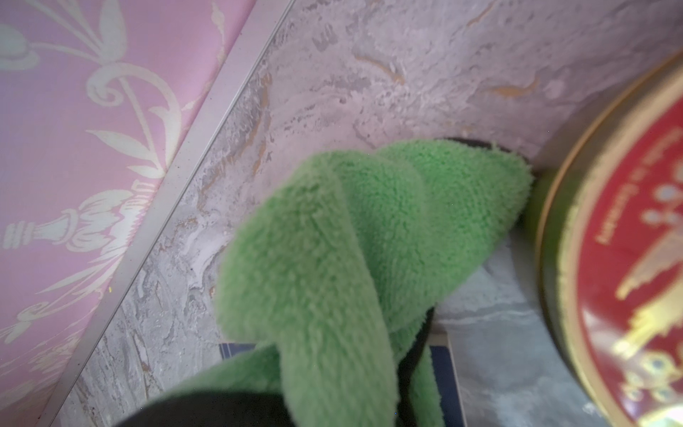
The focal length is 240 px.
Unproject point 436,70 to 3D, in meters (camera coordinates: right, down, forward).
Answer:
(0.039, -0.052, 0.096)

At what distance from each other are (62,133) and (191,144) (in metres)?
0.061

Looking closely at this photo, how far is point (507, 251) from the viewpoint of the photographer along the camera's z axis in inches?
3.49

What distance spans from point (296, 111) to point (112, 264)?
22.7 cm

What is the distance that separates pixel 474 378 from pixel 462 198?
0.072 metres

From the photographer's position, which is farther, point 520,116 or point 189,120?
point 189,120

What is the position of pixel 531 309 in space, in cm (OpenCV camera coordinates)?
(7.1, 3.4, 8.8)

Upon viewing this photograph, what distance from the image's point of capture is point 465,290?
0.096 m

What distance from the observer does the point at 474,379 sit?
0.323ft

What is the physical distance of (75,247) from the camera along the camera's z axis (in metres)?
0.181

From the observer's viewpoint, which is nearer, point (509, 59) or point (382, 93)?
point (509, 59)

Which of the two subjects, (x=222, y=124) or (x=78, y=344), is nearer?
(x=222, y=124)

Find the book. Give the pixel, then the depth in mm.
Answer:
(441, 369), 95 mm

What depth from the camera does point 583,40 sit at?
0.242 ft

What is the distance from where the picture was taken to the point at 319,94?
0.396ft

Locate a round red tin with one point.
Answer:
[628, 258]

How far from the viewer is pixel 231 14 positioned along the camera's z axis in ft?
0.454

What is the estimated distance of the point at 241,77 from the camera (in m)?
0.140

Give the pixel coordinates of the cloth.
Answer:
(333, 258)

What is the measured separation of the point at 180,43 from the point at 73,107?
0.064 meters
